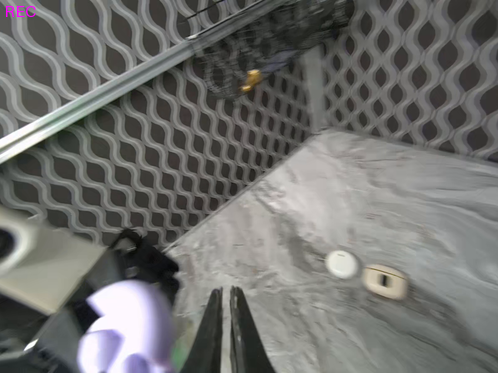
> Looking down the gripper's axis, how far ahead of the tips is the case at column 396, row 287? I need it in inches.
Approximately 6.0 inches.
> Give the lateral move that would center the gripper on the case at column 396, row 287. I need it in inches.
Right by 10.4 inches.
